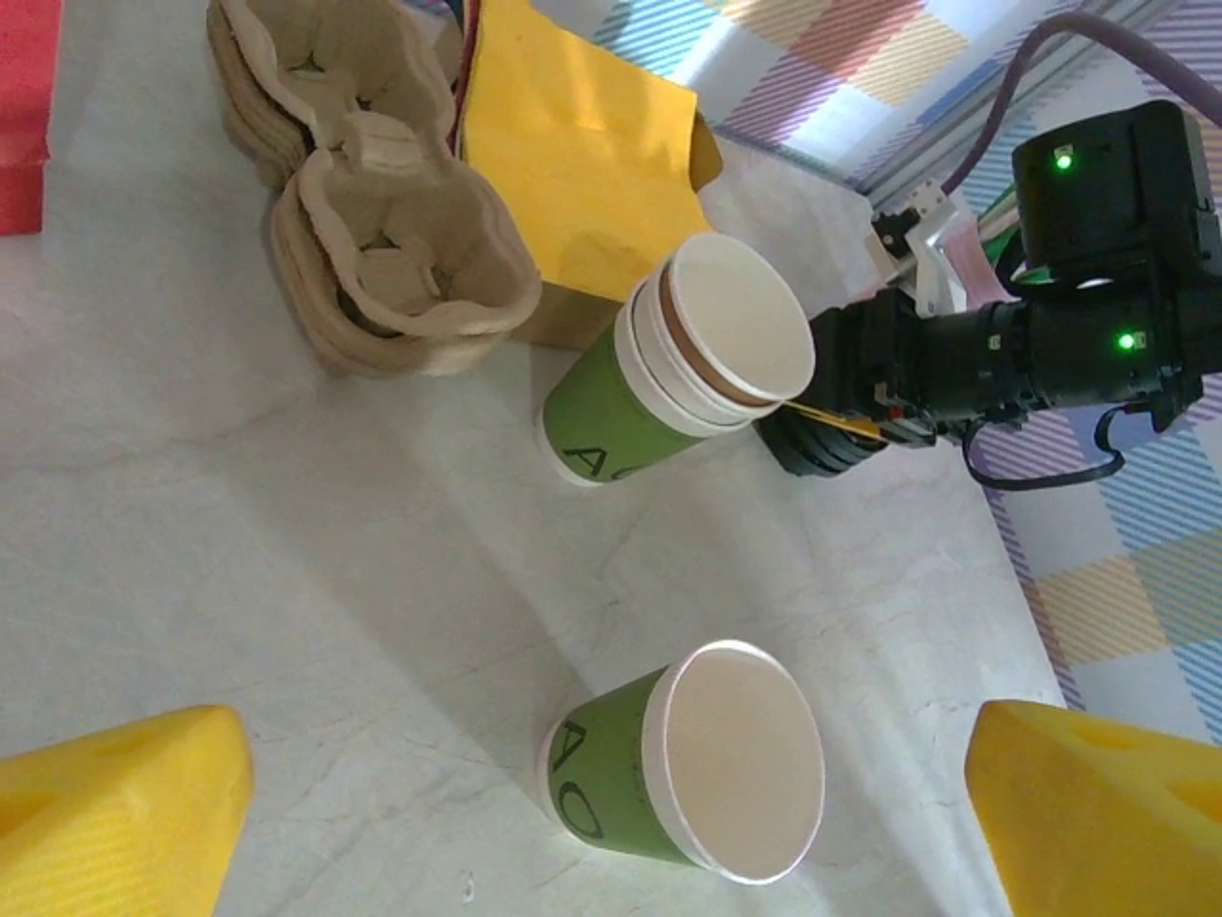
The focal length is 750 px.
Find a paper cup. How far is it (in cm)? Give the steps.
Location: (690, 765)
Opposite edges: (564, 718), (824, 783)
Apparent size = √((824 - 564)² + (783 - 718)²) = 268 px
Real size ≈ 11.6 cm
Depth = focal length · real size / apparent size = 750 · 11.6 / 268 = 32.5 cm
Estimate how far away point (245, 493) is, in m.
0.326
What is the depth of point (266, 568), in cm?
31.8
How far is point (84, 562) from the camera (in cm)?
28.1
